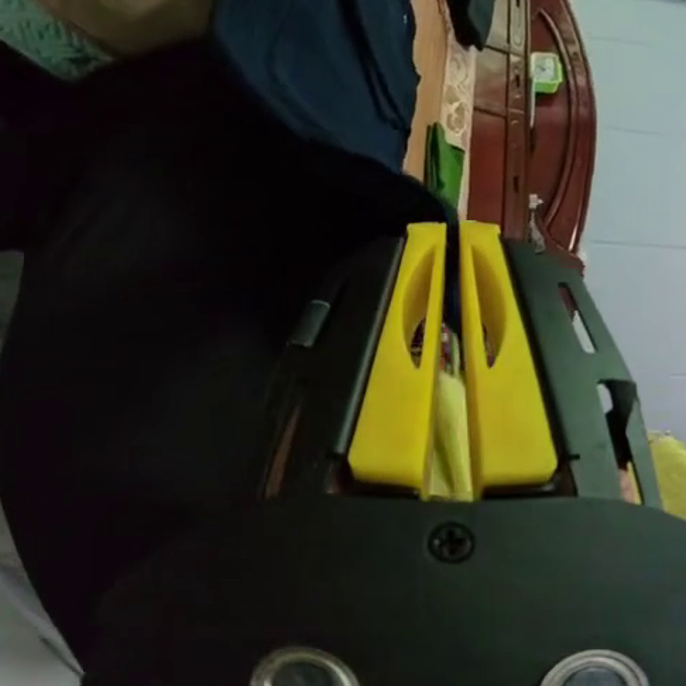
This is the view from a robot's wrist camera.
Measure how far the spot at <562, 127> and the spot at <537, 452> are from each other. In metres, please.
1.66
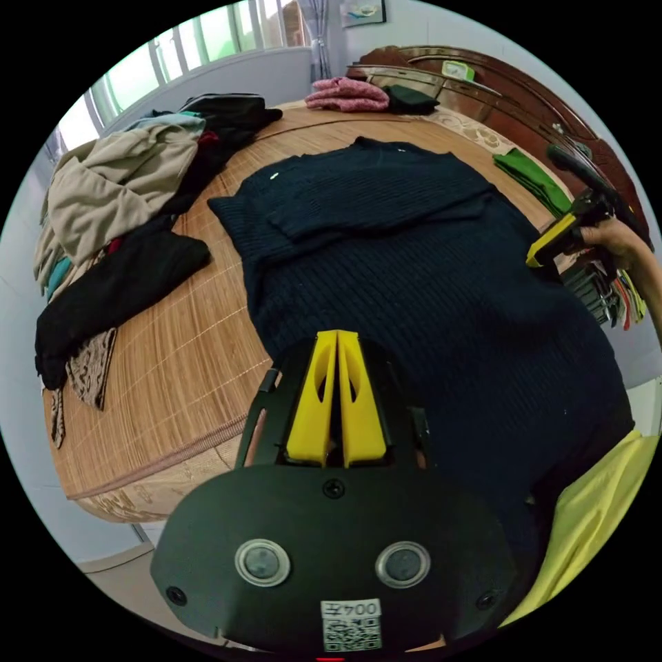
Measure how far the spot at <307, 192> and the spot at <420, 354> are from each other. In metres, please.
0.24
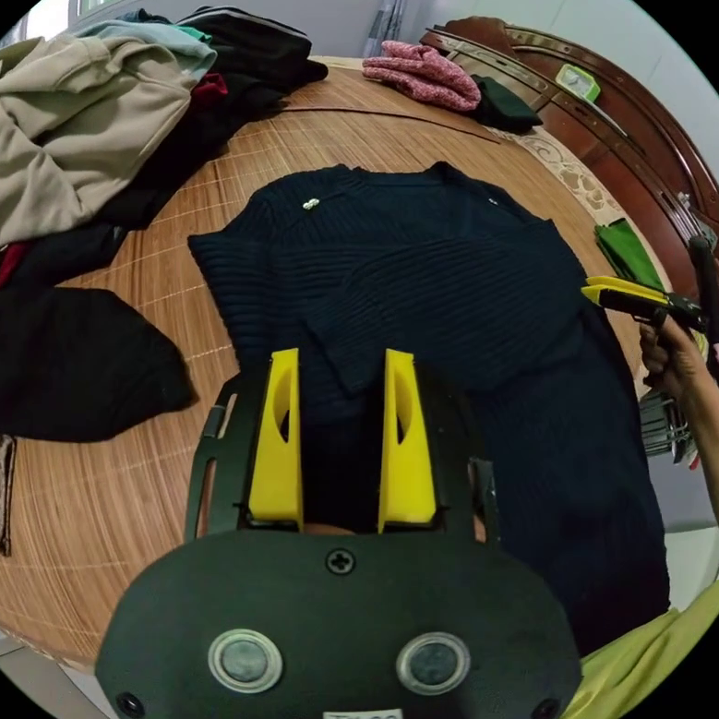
Measure how far the spot at <492, 307> and the spot at <204, 353> are from each other. In metres, please.
0.24
